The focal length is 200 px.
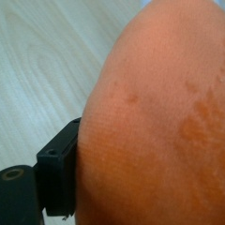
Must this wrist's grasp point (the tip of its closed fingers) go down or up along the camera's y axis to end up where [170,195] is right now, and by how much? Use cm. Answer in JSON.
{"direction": "down", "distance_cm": 1.7}

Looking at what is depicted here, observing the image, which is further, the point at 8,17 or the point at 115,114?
the point at 8,17

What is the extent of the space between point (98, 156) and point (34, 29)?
152mm

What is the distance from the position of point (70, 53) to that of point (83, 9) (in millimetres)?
40

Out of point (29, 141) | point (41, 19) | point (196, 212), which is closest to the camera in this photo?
point (196, 212)

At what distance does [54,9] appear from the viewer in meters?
0.18

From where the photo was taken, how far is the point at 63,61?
0.547 feet

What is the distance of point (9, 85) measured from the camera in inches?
6.75

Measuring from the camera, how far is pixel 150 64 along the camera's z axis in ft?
0.20

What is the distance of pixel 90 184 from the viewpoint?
67 millimetres

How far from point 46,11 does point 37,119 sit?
9.1 cm

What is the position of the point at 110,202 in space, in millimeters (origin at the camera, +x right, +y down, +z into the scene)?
(0, 27, 63)

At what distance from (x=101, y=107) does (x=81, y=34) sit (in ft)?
0.40

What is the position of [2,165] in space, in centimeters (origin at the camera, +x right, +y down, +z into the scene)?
(-7.6, 3.8, 15.9)

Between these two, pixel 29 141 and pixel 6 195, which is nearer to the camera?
pixel 6 195

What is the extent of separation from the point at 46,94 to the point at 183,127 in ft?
0.43

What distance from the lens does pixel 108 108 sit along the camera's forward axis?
6.4 centimetres

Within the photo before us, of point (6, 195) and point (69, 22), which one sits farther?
point (69, 22)

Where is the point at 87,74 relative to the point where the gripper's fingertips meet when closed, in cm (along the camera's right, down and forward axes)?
(-4.6, -3.5, 5.1)

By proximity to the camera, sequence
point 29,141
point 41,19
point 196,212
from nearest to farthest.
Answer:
point 196,212 < point 29,141 < point 41,19

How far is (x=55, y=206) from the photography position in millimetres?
72

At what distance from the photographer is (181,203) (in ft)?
0.18

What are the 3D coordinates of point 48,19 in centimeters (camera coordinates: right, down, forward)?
(-5.2, -7.7, 17.8)

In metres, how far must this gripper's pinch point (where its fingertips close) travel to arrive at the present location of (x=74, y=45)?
0.10

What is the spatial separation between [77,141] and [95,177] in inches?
0.66

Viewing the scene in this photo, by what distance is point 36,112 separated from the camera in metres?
0.16

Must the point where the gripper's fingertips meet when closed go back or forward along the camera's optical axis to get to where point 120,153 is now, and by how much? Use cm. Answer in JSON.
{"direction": "back", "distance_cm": 4.9}
